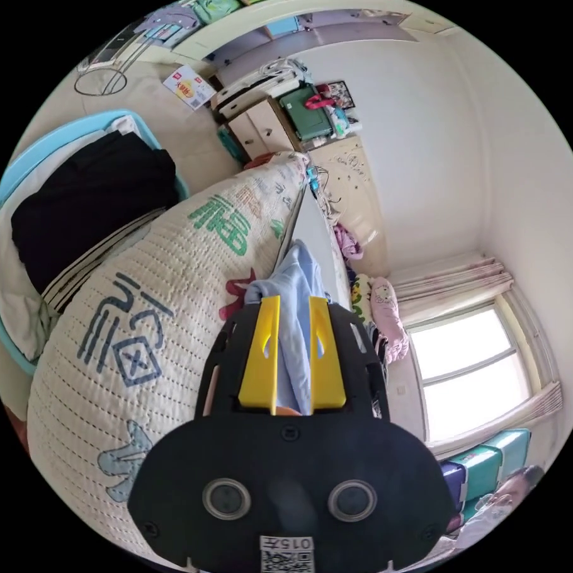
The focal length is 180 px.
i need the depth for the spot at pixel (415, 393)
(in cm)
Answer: 137 cm
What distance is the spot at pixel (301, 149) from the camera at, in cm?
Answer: 131 cm
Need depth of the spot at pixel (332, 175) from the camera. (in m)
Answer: 1.68 m
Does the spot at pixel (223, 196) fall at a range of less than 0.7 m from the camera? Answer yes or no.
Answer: yes
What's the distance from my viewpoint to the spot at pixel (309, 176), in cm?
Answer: 126 cm
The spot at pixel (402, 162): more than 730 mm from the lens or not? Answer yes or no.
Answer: yes
